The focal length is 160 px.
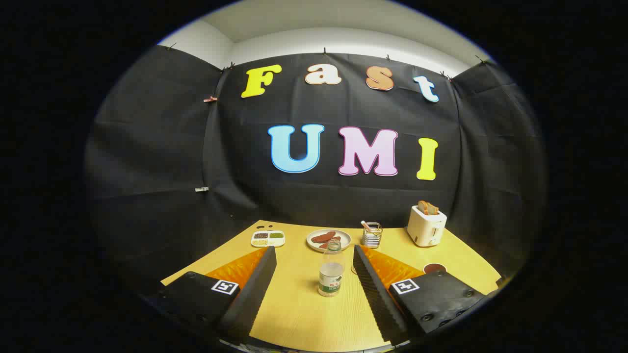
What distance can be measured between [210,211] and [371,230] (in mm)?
980

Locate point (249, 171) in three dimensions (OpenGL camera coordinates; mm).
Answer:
(-407, 80, -904)

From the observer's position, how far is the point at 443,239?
0.59 meters

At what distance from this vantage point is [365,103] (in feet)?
2.76

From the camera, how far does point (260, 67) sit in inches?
32.50

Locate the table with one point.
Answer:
(294, 314)

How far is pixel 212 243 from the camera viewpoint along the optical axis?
0.86 m

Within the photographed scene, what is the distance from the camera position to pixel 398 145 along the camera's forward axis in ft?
2.82

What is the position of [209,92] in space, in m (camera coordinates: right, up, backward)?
(-0.784, 0.751, -0.778)

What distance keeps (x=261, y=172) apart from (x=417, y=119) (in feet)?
3.56

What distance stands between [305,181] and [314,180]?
2.06 inches

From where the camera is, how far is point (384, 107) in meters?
0.84

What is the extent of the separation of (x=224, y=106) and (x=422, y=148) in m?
1.38

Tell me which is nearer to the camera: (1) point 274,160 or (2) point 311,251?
(2) point 311,251

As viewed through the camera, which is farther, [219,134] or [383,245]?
[219,134]

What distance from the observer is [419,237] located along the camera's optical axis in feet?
1.88

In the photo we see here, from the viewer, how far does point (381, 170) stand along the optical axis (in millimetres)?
870
